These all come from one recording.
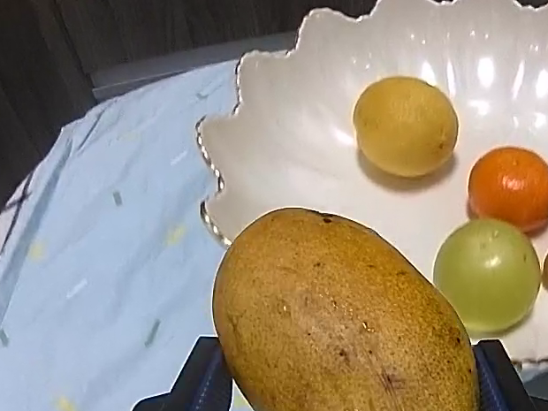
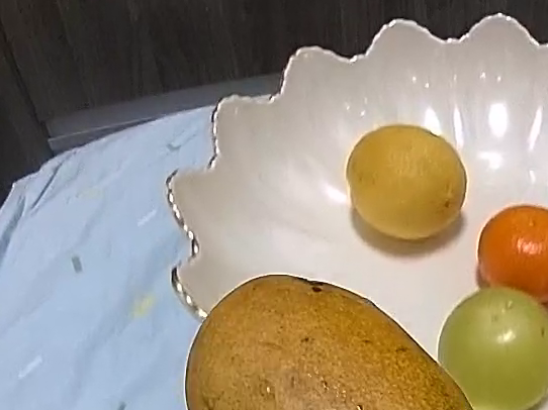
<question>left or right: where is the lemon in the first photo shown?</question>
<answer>right</answer>
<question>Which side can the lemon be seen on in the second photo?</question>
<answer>right</answer>
